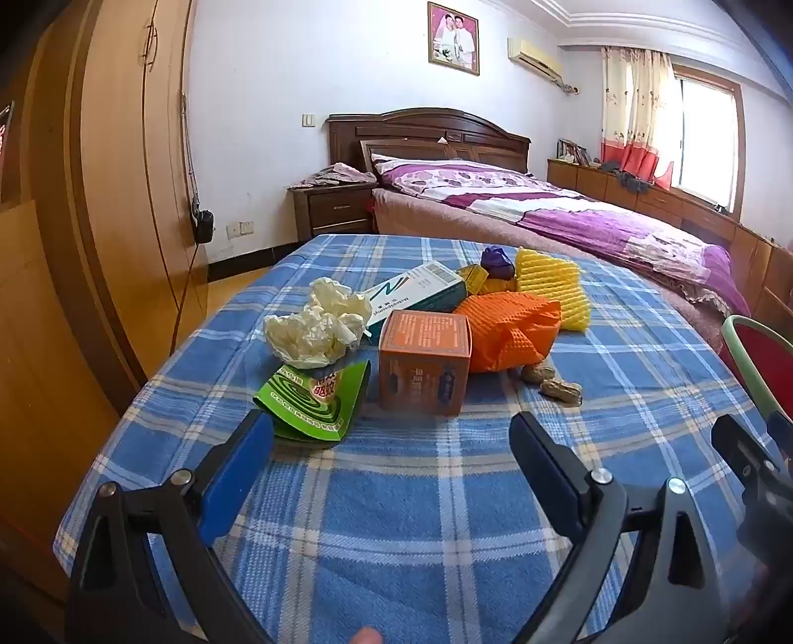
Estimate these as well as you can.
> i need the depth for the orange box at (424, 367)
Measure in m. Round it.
0.15 metres
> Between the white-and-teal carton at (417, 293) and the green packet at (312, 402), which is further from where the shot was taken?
the white-and-teal carton
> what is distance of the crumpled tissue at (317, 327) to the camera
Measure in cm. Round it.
20 centimetres
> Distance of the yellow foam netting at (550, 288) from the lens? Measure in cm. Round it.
26 centimetres
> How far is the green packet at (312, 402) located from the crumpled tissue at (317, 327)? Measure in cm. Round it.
5 centimetres
